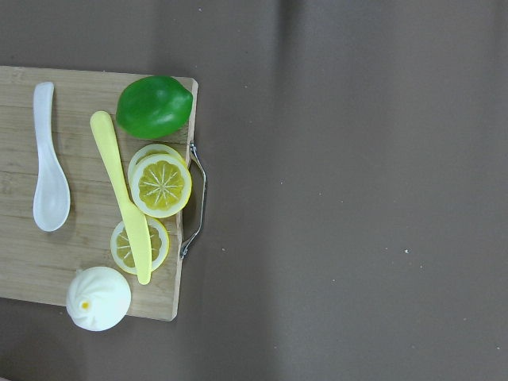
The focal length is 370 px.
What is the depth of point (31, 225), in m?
0.373
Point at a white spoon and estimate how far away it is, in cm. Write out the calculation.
Position in the image: (51, 198)
Edges: (51, 82), (51, 231)
Apparent span = 231 - 82 = 149 px
True span ≈ 14.7 cm
Distance from the camera = focal length * true span / apparent span = 370 * 14.7 / 149 = 36.5 cm
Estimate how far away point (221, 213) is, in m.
0.369
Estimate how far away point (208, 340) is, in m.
0.371
